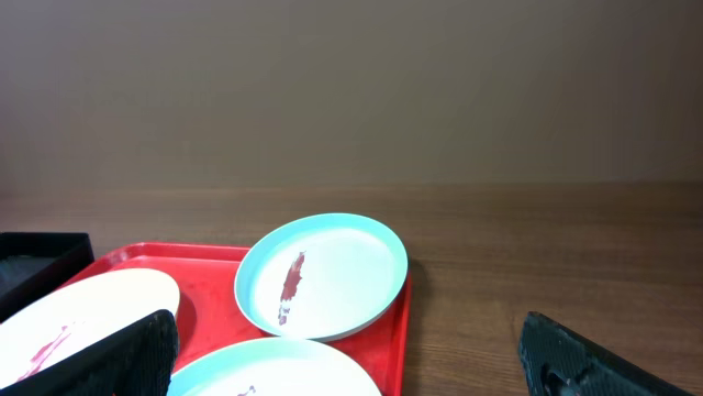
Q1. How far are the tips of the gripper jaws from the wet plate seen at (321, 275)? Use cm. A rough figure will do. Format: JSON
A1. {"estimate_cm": 31}

